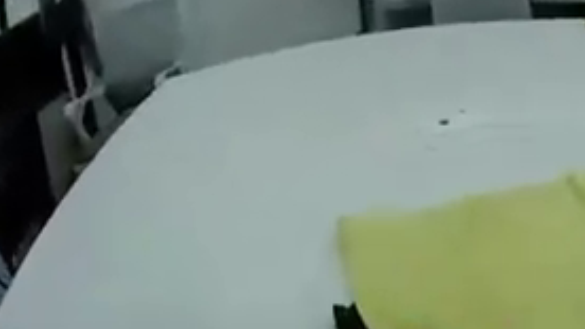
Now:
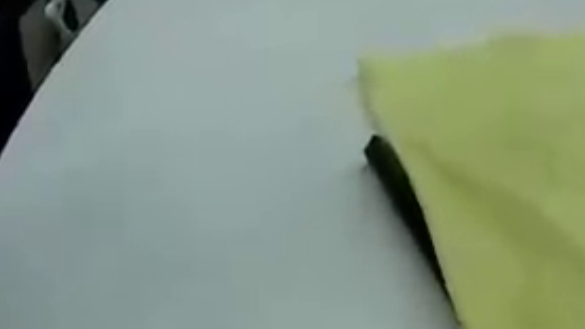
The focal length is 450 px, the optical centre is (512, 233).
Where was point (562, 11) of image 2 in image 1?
[541, 180]
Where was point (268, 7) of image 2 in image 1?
[258, 172]
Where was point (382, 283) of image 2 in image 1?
out of view
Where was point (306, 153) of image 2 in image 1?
out of view
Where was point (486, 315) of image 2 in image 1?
out of view
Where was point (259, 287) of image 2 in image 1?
out of view
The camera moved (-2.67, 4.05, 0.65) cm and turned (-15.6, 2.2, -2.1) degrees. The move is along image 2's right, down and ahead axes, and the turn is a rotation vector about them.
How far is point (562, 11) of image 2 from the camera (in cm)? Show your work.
Match in image 1: (541, 180)
Lens distortion: too large to triangulate
Estimated depth ≈ 32.4 cm
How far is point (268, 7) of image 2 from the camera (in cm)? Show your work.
Match in image 1: (258, 172)
Lens distortion: too large to triangulate
Estimated depth ≈ 31.9 cm
